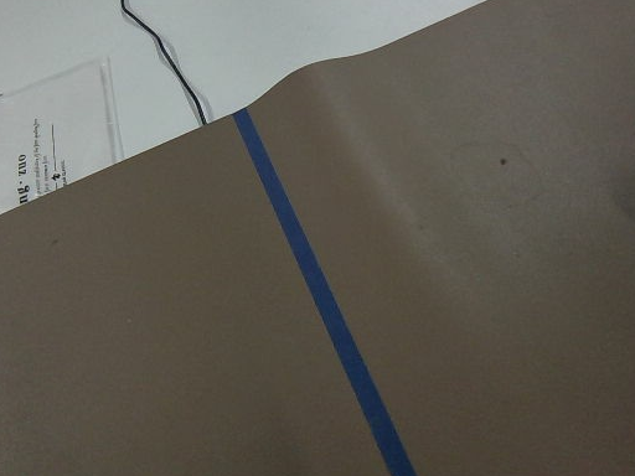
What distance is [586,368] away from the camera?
0.259 metres

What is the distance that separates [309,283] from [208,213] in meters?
0.078

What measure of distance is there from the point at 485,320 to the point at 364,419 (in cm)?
7.4

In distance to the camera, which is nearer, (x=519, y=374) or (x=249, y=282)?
(x=519, y=374)

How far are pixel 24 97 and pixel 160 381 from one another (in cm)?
41.7

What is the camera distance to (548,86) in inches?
13.23

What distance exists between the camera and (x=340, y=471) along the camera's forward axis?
0.847 feet

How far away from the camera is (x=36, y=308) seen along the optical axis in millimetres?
329

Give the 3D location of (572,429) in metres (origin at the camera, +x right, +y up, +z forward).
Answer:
(0.108, -0.081, 0.249)

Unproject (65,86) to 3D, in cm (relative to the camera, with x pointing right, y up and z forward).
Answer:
(-25.4, 15.3, 57.4)

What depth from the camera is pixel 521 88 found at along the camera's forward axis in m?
0.339

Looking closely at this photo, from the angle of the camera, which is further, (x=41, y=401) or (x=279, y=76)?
(x=279, y=76)

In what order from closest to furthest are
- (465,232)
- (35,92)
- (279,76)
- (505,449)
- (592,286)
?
(505,449) → (592,286) → (465,232) → (279,76) → (35,92)

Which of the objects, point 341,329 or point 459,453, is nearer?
point 459,453

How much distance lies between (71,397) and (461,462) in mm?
195

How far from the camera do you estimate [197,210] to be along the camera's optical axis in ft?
1.118

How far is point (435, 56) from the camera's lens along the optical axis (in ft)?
1.189

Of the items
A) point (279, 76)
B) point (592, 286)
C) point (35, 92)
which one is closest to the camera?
point (592, 286)

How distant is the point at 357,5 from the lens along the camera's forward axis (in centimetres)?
55.6

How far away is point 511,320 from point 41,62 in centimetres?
55.0

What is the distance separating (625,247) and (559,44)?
140 mm

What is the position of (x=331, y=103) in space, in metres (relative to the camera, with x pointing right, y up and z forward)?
(0.009, 0.084, 0.357)

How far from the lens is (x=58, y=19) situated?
0.632 m
